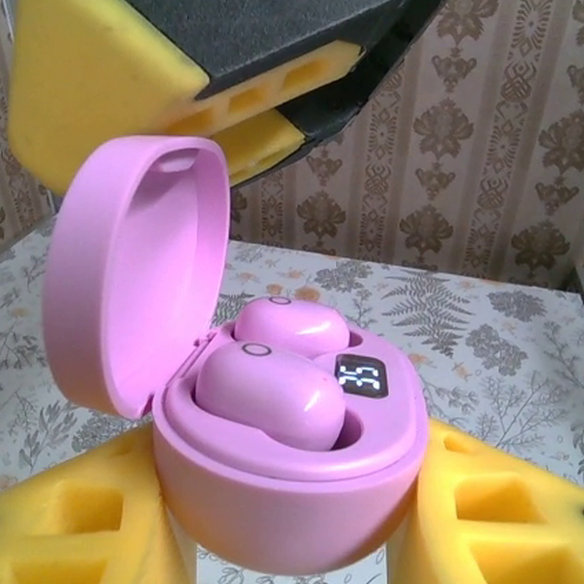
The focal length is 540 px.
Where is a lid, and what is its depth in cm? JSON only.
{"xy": [135, 284], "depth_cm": 8.8}
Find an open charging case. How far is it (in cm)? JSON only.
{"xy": [300, 470], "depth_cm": 6.0}
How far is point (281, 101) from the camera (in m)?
0.101
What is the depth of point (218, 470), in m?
0.061
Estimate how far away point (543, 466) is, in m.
0.421
